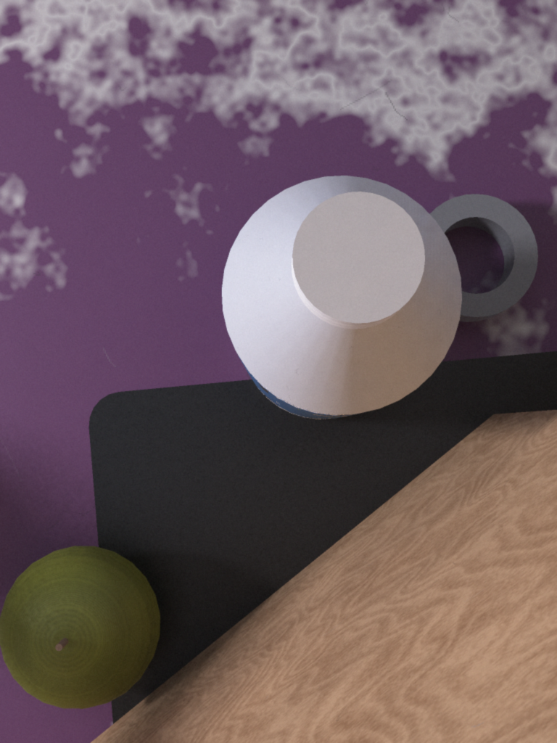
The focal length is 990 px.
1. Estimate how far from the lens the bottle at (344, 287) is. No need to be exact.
The camera sees the bottle at (344, 287) at a depth of 22 cm.
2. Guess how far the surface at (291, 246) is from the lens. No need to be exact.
The surface at (291, 246) is at a depth of 25 cm.
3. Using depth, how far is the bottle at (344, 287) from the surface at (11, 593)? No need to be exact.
Measured in 3D, the distance from the bottle at (344, 287) to the surface at (11, 593) is 22 cm.
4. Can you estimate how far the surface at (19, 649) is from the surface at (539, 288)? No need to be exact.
The Euclidean distance from the surface at (539, 288) to the surface at (19, 649) measures 26 cm.
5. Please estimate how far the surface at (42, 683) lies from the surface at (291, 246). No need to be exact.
As the crow flies, the surface at (42, 683) to the surface at (291, 246) is 21 cm.
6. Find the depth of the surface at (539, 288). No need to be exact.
From the viewpoint of this photo, the surface at (539, 288) is 43 cm away.
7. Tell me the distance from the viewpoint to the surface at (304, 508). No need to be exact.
The distance between the lens and the surface at (304, 508) is 42 cm.
